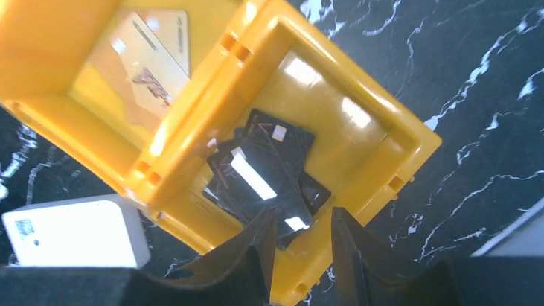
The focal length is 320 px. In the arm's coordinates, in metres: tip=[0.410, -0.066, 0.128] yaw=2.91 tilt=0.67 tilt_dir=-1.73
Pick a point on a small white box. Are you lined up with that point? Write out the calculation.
Small white box: at (82, 232)
Where the gripper would land if it went straight down: (303, 167)
Offset right in the image ≈ -0.184 m
Offset up in the image ≈ -0.056 m
Image right, in the arm's axes = (cos(yaw), sin(yaw)) = (cos(2.91), sin(2.91)) = (-0.973, 0.230)
Image up, in the arm's axes = (-sin(yaw), cos(yaw)) = (-0.230, -0.973)
Move = offset right * image right + offset up * image up = -0.184 * (-0.973, 0.230) + (-0.056) * (-0.230, -0.973) = (0.192, 0.012) m
Goal = tip + move = (0.410, -0.066) + (0.192, 0.012) = (0.602, -0.054) m
Length of the move = sqrt(0.192^2 + 0.012^2) = 0.192 m
Lined up (within 0.02 m)? 0.192 >= 0.02, so no
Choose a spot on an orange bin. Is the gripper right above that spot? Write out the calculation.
Orange bin: at (380, 142)
Where the gripper would land if it went straight down: (303, 167)
Offset right in the image ≈ 0.060 m
Offset up in the image ≈ 0.018 m
Image right, in the arm's axes = (cos(yaw), sin(yaw)) = (cos(2.91), sin(2.91)) = (-0.973, 0.230)
Image up, in the arm's axes = (-sin(yaw), cos(yaw)) = (-0.230, -0.973)
Move = offset right * image right + offset up * image up = 0.060 * (-0.973, 0.230) + 0.018 * (-0.230, -0.973) = (-0.063, -0.004) m
Goal = tip + move = (0.410, -0.066) + (-0.063, -0.004) = (0.347, -0.070) m
Length of the move = sqrt((-0.063)^2 + (-0.004)^2) = 0.063 m
Lined up (within 0.02 m)? 0.063 >= 0.02, so no
